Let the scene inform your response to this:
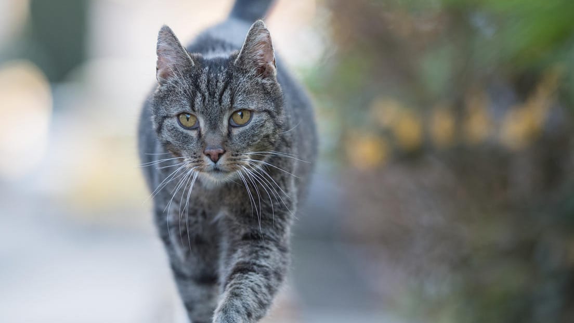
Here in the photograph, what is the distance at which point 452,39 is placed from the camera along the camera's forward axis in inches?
136

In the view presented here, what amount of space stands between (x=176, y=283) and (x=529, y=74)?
1720 millimetres

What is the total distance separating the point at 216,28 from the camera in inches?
102

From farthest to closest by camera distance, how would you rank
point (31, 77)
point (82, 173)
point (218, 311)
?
point (31, 77), point (82, 173), point (218, 311)

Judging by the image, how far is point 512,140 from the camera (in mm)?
3354

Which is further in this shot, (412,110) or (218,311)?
(412,110)

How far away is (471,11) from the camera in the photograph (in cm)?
340

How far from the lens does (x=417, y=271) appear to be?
3.69 metres

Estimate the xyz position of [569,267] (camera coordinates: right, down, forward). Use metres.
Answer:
(1.05, 0.39, 3.22)

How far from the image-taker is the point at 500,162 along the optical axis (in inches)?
138

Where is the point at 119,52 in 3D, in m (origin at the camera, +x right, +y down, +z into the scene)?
(-4.44, -2.90, 21.96)

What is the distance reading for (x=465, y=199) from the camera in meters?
3.58

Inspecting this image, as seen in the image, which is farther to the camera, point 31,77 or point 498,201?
point 31,77

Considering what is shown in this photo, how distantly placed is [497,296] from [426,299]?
36 cm

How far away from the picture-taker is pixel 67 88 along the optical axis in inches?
597

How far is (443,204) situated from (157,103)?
184 cm

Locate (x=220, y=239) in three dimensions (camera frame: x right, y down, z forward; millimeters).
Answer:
(-173, 201, 2166)

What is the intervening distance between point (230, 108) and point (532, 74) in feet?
5.44

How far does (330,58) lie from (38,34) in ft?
67.6

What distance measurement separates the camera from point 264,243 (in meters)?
2.08

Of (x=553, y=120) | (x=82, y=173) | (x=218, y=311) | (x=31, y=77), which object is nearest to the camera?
(x=218, y=311)

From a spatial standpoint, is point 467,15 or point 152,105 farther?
point 467,15

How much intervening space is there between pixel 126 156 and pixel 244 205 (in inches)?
343
